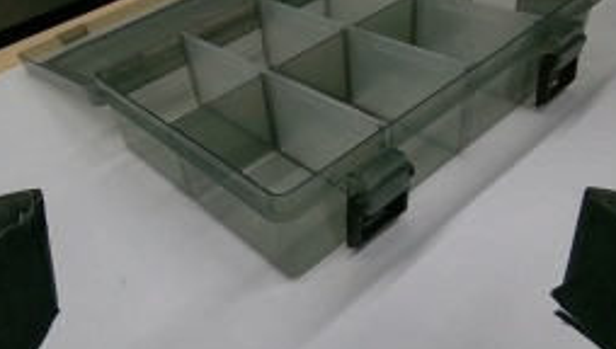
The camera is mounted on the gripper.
Q: Depth reading at the surface at column 234, row 323 in centimeters? A rough figure will do. Number only.
A: 17
Q: Estimate depth: the surface at column 304, row 118. Answer in centimeters. A rough figure will do. Number only.
A: 21
Q: I want to know how far the surface at column 364, row 306 is from the camera. Answer in centimeters. A rough figure will do. Number only.
A: 17
Q: Camera distance of the surface at column 371, row 35 in centimeters? A rough figure will do. Number only.
A: 23
Q: depth of the surface at column 304, row 156 relative to the surface at column 406, row 168, how much more
Answer in centimeters. A rough figure will do. Number only.
A: 5
Q: How far is the surface at column 603, row 238 from where the picture was taken in centimeters? A rough figure will do. Number only.
A: 8
